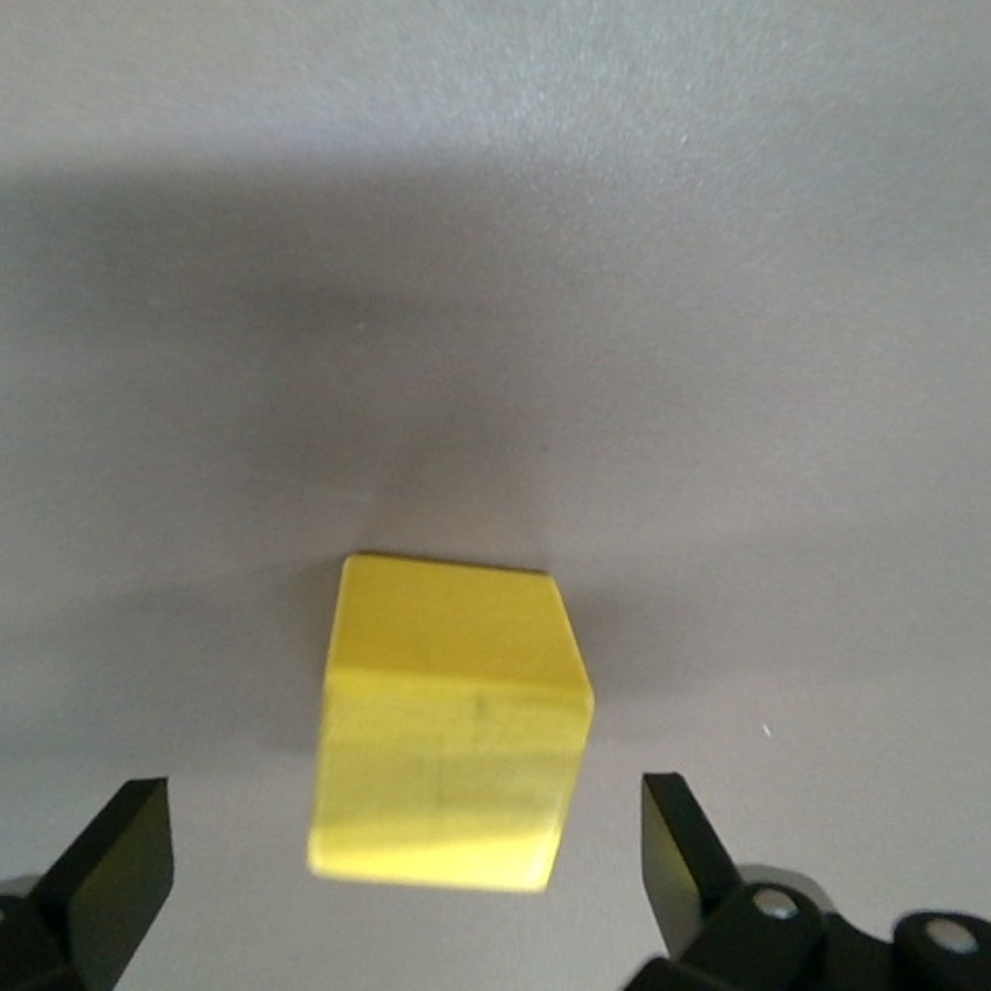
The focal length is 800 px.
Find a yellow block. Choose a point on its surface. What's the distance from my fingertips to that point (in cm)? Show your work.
Where the fingertips would meet: pixel (406, 789), depth ≈ 16.4 cm
Yellow block: pixel (457, 713), depth ≈ 13.9 cm
Ahead = object depth - fingertip depth = 13.9 - 16.4 = -2.5 cm
Right of the fingertips ≈ 1.0 cm
Down from the fingertips ≈ -2.2 cm
Distance = sqrt(ahead^2 + right^2 + down^2) = sqrt((-2.5)^2 + 1.0^2 + (-2.2)^2) = 3.5 cm
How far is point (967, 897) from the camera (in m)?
0.234
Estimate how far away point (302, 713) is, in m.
0.198
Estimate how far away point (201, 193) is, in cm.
15.1
